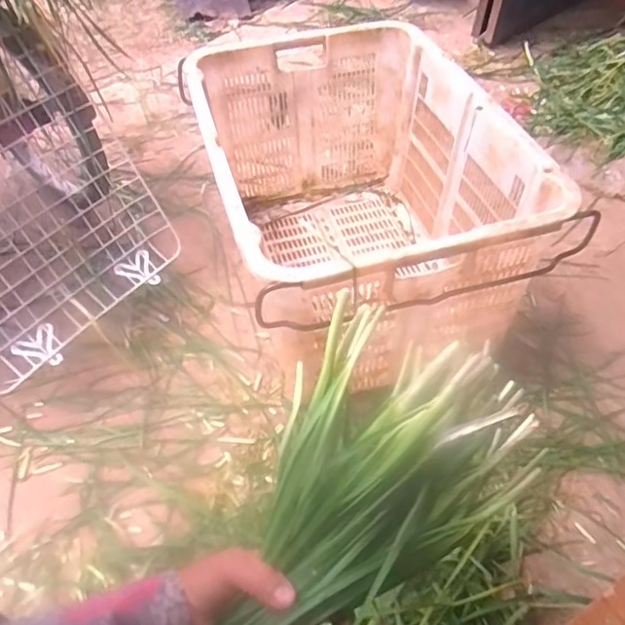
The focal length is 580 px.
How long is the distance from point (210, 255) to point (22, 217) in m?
0.439

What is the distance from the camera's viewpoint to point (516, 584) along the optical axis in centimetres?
79.8

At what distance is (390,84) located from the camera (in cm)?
133.4

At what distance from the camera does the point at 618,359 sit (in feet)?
3.740

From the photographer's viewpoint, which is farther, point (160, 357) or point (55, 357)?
point (160, 357)

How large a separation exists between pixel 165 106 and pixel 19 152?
2.712ft

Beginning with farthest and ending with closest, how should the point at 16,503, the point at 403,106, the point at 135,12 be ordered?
1. the point at 135,12
2. the point at 403,106
3. the point at 16,503

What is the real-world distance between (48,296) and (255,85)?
63.4cm

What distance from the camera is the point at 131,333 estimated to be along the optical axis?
117.8 cm

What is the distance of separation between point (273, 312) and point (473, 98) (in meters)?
0.563

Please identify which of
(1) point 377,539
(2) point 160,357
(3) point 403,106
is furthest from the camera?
(3) point 403,106

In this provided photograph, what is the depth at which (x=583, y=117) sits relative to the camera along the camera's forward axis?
167.8 centimetres

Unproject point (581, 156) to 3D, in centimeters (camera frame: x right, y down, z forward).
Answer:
(72.1, -41.8, 156.5)

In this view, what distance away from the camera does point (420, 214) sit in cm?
138.4

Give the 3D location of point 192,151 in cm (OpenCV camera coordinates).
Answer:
(-33.3, -44.6, 161.8)

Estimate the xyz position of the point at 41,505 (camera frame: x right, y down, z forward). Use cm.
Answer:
(-44.2, 31.5, 95.3)

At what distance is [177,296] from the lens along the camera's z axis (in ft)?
4.125

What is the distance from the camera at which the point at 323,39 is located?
123.9cm

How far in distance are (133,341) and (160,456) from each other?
0.870 feet

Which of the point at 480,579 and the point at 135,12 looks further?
the point at 135,12

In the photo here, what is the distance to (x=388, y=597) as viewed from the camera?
73.5 centimetres

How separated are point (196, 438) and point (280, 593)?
63.6 centimetres

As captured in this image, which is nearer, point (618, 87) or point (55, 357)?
point (55, 357)
